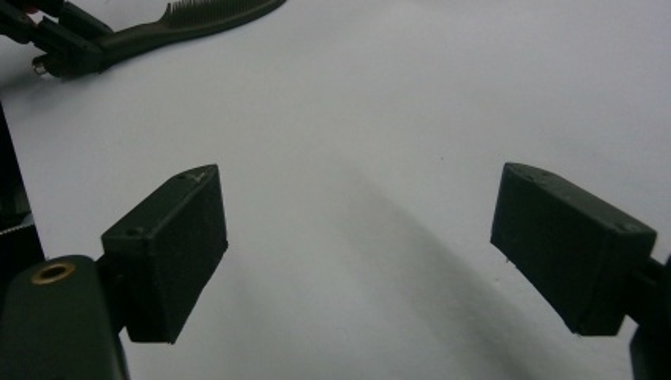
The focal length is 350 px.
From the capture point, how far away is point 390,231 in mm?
147

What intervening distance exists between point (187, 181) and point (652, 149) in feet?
0.562

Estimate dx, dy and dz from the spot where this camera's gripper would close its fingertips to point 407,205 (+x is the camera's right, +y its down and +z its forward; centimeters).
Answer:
(2.3, 0.0, 3.9)

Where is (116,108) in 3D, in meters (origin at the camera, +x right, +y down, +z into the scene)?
(-0.162, -0.060, 0.253)

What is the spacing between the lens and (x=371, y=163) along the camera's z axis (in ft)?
0.552

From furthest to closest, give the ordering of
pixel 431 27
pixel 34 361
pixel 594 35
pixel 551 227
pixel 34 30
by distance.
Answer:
pixel 34 30 → pixel 431 27 → pixel 594 35 → pixel 551 227 → pixel 34 361

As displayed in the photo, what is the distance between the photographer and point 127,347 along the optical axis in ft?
0.495

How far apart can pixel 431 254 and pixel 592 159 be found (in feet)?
0.254

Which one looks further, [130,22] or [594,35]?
[130,22]

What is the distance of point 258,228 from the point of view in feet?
0.547

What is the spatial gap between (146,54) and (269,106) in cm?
14.8

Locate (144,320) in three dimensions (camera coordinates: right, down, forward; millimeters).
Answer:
(-38, 26, 69)

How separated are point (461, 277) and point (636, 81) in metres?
0.122

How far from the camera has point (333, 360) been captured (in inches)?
5.02

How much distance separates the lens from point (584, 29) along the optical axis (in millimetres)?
176

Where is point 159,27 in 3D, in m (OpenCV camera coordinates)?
(-0.140, -0.129, 0.273)

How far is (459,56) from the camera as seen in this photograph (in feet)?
0.619

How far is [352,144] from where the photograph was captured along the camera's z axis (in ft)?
0.582

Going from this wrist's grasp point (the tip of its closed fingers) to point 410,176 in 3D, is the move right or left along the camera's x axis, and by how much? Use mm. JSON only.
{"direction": "right", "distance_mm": 26}

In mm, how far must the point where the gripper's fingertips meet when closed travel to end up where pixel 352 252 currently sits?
40

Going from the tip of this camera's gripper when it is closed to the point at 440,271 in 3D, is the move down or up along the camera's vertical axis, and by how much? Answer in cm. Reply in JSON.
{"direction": "down", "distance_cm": 2.5}

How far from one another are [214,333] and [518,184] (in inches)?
5.12

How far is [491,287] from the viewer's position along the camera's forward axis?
0.126 m

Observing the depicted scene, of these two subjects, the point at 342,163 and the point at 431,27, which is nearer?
the point at 342,163

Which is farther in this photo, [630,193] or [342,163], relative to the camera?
[342,163]

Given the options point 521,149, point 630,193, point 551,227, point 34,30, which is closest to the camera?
point 551,227

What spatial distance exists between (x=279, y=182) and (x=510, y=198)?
11.5 centimetres
